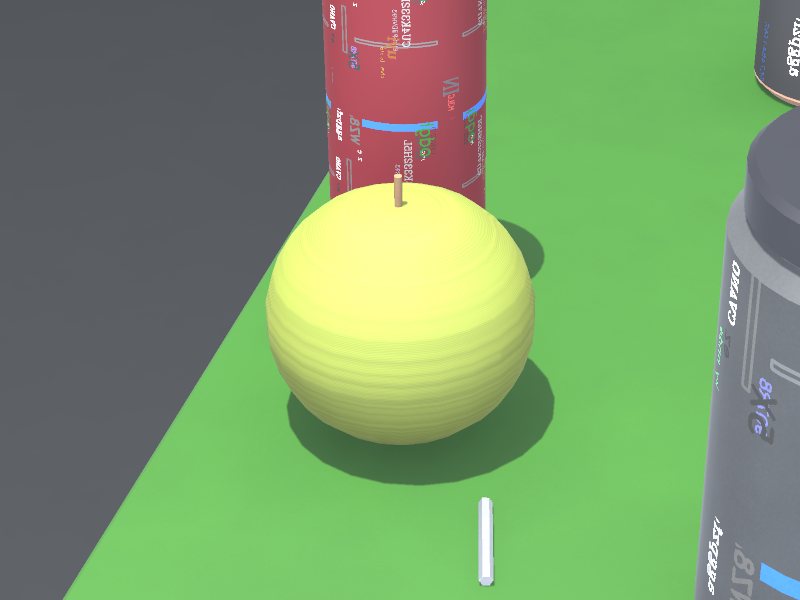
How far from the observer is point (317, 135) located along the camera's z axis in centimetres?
207.4

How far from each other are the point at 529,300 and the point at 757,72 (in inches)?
10.41

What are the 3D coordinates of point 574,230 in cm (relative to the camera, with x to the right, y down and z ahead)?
(6.5, -2.6, 72.5)

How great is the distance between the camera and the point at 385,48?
2.002 feet

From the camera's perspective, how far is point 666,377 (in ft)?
2.117

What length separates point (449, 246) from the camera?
0.578m

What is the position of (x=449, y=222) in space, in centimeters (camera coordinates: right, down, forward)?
(1.5, -2.3, 58.4)

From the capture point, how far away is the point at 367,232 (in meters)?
0.580

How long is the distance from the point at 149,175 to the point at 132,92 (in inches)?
7.57

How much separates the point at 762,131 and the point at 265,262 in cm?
139.9

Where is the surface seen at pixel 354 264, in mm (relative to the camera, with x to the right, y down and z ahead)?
(-13, -10, 574)

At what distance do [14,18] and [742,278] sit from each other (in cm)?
197.2

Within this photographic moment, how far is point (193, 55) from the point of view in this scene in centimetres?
224.1

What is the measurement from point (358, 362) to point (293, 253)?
4.2cm

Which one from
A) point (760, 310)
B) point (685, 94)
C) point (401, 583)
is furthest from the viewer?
point (685, 94)

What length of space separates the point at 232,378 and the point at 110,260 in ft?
4.074

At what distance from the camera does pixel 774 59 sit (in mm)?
800

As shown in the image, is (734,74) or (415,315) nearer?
(415,315)

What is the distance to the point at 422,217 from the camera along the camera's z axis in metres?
0.584

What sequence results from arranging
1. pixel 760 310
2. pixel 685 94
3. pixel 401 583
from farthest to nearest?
pixel 685 94 > pixel 401 583 > pixel 760 310

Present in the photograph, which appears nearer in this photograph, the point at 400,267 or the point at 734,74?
the point at 400,267

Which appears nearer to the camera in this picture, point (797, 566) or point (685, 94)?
point (797, 566)

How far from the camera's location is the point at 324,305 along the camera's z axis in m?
0.575
